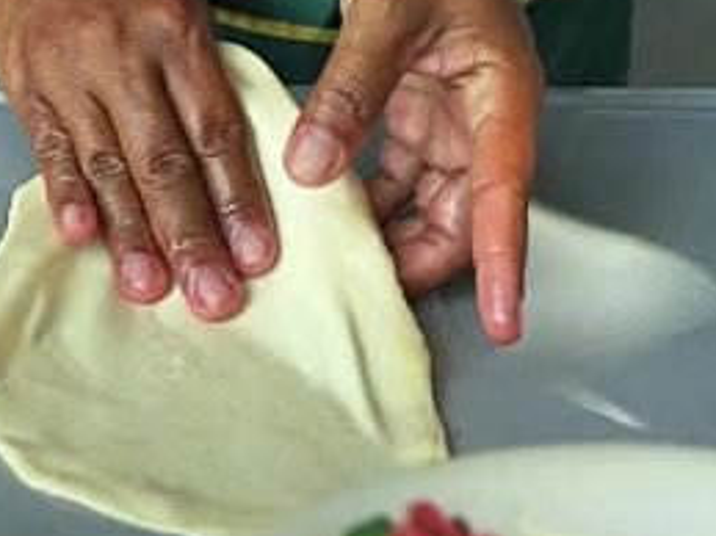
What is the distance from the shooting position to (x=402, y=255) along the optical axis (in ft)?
2.40

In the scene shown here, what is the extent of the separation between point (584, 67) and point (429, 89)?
24cm

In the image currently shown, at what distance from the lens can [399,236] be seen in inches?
29.4

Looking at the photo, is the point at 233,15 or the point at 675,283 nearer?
the point at 675,283

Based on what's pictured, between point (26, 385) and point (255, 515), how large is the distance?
10cm

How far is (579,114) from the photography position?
33.2 inches

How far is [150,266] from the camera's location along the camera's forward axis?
0.71 meters

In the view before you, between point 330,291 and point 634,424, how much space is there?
0.12 meters

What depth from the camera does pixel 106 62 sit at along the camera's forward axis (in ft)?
2.38

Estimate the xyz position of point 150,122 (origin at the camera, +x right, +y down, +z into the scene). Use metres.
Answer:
(-0.07, -0.05, 0.72)

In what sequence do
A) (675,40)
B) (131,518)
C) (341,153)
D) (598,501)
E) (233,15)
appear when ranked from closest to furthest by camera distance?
(598,501)
(131,518)
(341,153)
(233,15)
(675,40)

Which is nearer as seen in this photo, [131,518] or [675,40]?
[131,518]

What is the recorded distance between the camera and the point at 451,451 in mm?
646

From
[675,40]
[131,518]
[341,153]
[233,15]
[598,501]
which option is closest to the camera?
[598,501]

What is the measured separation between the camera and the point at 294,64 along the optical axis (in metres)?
0.89

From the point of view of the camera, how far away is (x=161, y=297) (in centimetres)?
72

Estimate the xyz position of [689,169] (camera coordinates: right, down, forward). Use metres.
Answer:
(0.13, -0.04, 0.81)

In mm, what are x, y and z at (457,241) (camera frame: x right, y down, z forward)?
(35, -9, 731)

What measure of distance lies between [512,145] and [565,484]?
0.29 m

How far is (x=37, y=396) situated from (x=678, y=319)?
0.22 meters

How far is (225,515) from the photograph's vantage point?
0.61m

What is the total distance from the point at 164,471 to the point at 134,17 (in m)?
0.18

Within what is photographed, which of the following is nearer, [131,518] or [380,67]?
[131,518]
